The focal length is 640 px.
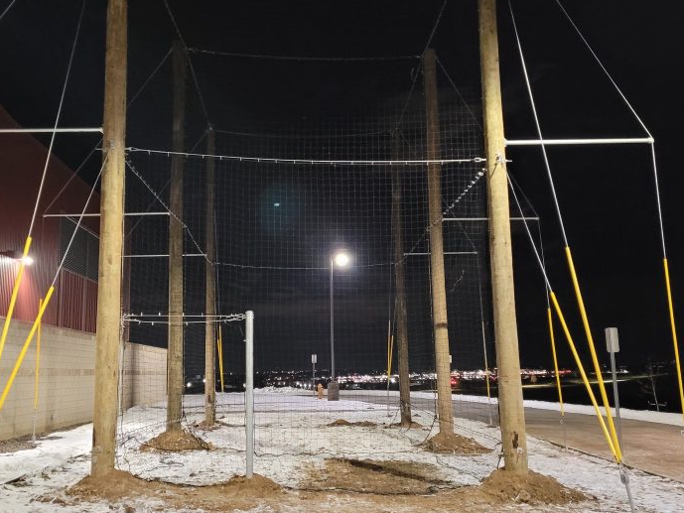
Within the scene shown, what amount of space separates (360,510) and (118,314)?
4.03 m

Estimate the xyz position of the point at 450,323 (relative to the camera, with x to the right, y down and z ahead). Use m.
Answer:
(3.04, 1.90, 18.10)

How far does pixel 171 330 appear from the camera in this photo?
1369 centimetres

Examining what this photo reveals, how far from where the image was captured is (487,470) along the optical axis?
35.2 ft

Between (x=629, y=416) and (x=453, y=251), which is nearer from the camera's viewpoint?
(x=453, y=251)

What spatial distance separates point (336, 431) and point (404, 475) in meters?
7.25

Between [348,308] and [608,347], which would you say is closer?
[608,347]

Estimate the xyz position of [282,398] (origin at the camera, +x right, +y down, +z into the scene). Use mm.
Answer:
(-3331, 7921, 35525)

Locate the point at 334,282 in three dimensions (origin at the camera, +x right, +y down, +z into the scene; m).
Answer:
(-0.36, 1.14, 28.17)

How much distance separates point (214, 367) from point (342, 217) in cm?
570

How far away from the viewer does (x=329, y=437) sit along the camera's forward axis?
52.8 ft

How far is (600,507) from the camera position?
25.6 ft

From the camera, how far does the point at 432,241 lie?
13996 millimetres

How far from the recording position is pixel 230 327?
67.2ft

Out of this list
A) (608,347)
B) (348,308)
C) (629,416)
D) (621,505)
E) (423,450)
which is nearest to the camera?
(621,505)

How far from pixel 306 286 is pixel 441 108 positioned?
12.1 meters

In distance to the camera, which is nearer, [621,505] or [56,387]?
[621,505]

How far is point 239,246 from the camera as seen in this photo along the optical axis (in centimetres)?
1945

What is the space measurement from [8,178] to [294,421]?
37.1 ft

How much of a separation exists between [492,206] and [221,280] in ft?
42.3

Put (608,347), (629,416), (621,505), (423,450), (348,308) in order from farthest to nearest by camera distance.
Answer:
(348,308) → (629,416) → (423,450) → (608,347) → (621,505)

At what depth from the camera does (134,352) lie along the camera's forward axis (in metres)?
25.7

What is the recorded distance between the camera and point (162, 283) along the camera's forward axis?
21.3m
